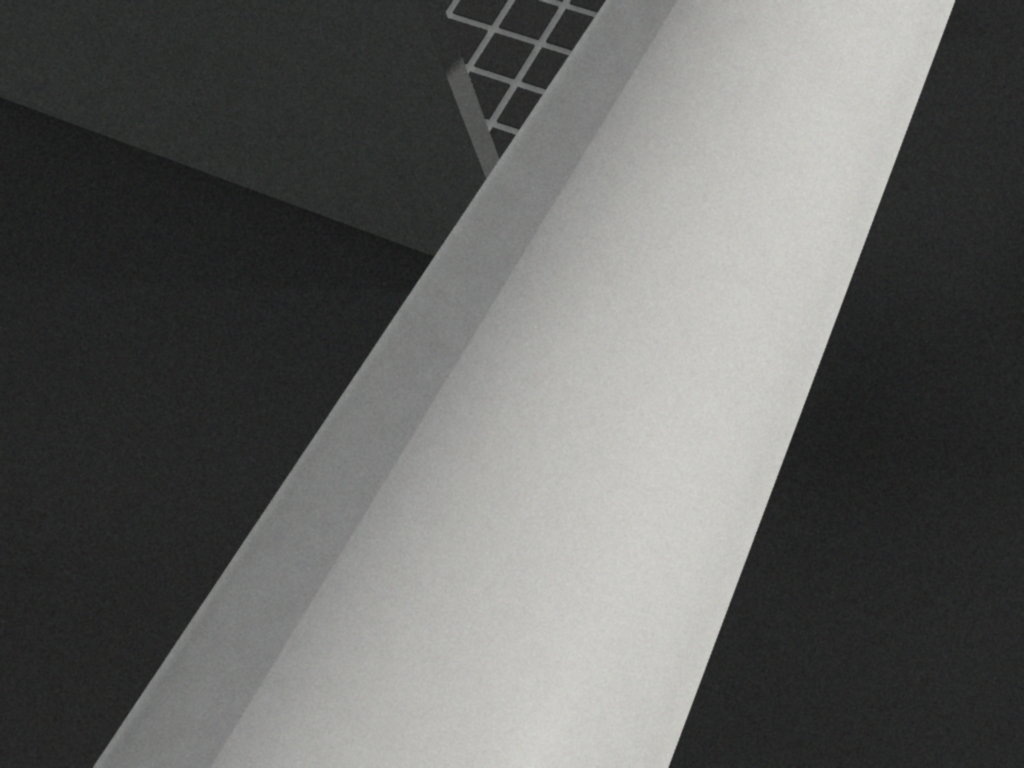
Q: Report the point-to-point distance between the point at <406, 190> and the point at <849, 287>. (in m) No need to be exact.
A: 0.15
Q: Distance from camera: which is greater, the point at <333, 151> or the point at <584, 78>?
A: point at <333, 151>
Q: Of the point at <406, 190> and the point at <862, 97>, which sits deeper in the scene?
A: point at <406, 190>
